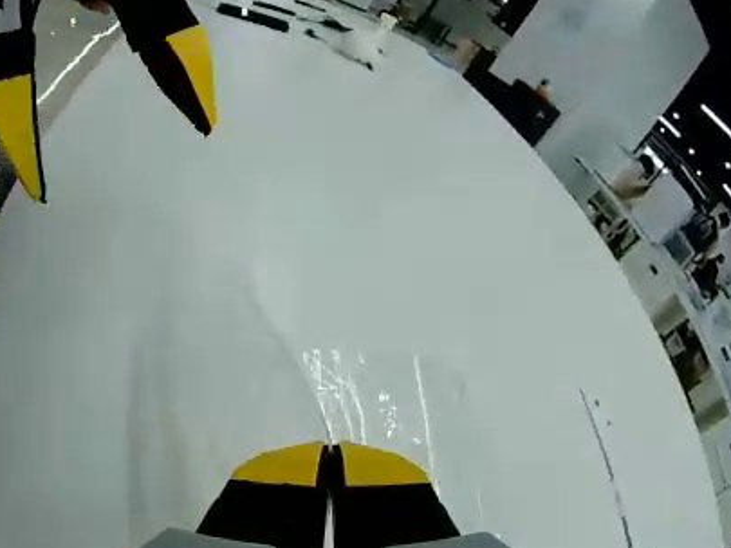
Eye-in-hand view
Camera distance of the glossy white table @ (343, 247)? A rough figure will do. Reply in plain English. The distance between the lens and the glossy white table @ (343, 247) is 13 inches.
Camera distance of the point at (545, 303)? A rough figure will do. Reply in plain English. The distance between the lens and the point at (545, 303) is 19 inches.
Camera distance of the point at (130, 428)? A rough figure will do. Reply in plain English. The distance between the lens and the point at (130, 428) is 6 inches.
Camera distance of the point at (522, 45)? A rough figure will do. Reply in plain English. The distance between the lens and the point at (522, 45) is 95 inches.
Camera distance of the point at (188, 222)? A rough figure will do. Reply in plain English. The distance between the lens and the point at (188, 222) is 10 inches.
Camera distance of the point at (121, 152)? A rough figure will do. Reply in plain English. The distance between the lens and the point at (121, 152) is 10 inches.
